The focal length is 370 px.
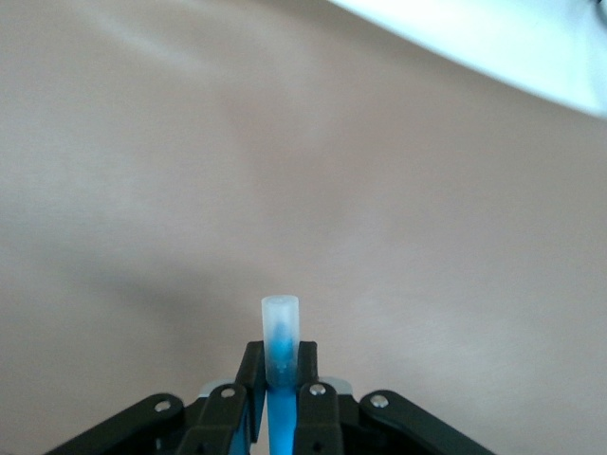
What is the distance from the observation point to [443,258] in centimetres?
32.3

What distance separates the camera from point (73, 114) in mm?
336

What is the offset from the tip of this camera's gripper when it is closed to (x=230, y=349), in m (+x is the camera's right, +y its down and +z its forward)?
(-0.051, 0.040, 0.139)

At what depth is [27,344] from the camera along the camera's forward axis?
0.975 feet

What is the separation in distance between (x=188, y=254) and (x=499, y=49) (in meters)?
0.364

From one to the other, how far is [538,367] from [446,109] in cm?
24.5

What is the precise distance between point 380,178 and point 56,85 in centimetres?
31.5

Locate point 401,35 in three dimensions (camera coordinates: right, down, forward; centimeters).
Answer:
(9.6, -19.5, 36.6)

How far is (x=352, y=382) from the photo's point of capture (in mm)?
301

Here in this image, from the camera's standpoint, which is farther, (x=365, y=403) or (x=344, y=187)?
(x=344, y=187)

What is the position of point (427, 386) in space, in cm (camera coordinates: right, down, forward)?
(10.1, 13.1, 30.3)

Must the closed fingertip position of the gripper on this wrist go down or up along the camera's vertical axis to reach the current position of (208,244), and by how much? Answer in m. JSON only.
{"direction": "up", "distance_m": 0.047}

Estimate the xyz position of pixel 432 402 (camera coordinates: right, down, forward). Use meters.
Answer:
(0.104, 0.143, 0.301)

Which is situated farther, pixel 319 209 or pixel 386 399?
pixel 319 209

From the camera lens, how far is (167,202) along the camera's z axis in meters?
0.324

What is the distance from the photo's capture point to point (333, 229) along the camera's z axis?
32.5cm

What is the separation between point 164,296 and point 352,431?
24.2 cm

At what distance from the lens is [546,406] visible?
0.303 m

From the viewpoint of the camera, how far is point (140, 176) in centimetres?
32.7

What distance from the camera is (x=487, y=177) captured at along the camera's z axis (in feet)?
1.113

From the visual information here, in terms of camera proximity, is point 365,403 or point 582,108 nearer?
point 365,403

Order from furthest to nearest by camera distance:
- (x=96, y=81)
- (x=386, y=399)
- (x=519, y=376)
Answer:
(x=96, y=81)
(x=519, y=376)
(x=386, y=399)

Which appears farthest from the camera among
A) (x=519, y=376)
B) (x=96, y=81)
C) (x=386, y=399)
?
(x=96, y=81)

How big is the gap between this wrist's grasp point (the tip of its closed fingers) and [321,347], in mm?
149

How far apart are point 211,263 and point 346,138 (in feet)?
0.546

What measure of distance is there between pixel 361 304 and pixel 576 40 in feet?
1.146

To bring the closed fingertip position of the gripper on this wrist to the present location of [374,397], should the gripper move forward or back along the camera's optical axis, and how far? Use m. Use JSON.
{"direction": "back", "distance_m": 0.053}
